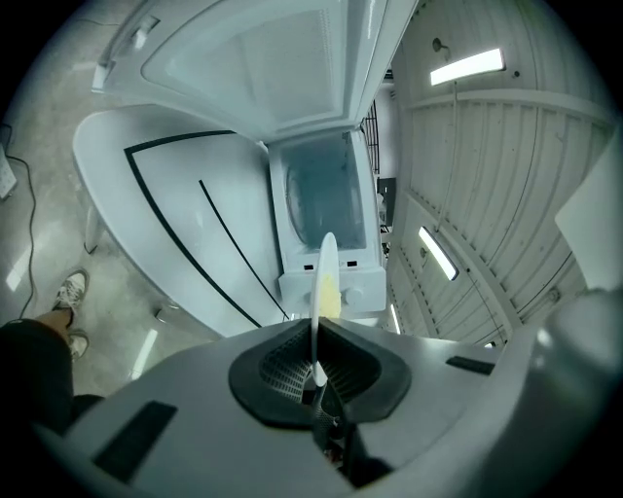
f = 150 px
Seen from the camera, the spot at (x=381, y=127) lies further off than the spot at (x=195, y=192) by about 266 cm.
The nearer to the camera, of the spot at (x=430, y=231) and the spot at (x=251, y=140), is the spot at (x=251, y=140).
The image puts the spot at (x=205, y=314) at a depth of 15 cm.
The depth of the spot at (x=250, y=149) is 27 cm.
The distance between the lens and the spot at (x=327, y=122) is 24 cm.
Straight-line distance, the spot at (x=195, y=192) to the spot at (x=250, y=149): 19 cm.
